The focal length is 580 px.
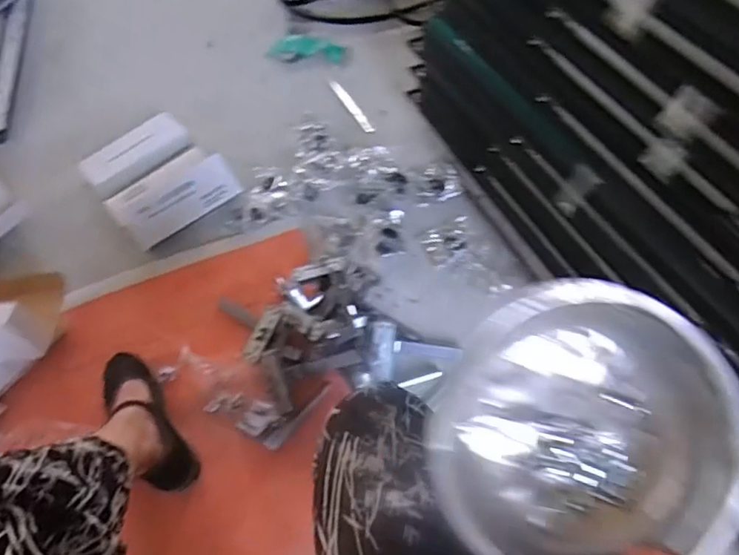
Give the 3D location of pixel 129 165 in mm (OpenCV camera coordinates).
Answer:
(-511, -237, 1216)

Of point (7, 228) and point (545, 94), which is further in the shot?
point (7, 228)

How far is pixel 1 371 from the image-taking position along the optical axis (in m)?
0.926

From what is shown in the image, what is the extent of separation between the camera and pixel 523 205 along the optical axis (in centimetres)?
99.6

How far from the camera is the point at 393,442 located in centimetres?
45.7

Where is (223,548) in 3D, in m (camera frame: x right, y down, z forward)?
(-0.205, 0.380, 0.807)

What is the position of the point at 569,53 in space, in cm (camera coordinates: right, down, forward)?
(27.5, -30.9, 80.9)

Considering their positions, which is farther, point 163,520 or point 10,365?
point 10,365

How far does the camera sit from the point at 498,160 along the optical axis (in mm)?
1035

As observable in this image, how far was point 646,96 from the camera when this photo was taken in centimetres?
69.0

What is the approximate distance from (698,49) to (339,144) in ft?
2.463

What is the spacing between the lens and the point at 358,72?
1.399m

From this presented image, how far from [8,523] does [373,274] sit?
2.356 ft

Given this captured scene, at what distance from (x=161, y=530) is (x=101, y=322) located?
1.249ft

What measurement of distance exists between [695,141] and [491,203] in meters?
0.430

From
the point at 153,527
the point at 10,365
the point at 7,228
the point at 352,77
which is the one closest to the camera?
the point at 153,527

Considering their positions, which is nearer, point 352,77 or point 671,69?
point 671,69

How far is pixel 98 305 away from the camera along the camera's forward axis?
1.021m

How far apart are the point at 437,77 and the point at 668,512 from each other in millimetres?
917

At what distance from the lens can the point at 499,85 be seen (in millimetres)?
962

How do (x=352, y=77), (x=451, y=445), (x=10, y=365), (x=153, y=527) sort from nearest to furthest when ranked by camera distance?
1. (x=451, y=445)
2. (x=153, y=527)
3. (x=10, y=365)
4. (x=352, y=77)

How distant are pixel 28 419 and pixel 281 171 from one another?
650mm

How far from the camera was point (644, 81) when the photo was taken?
68.6 cm
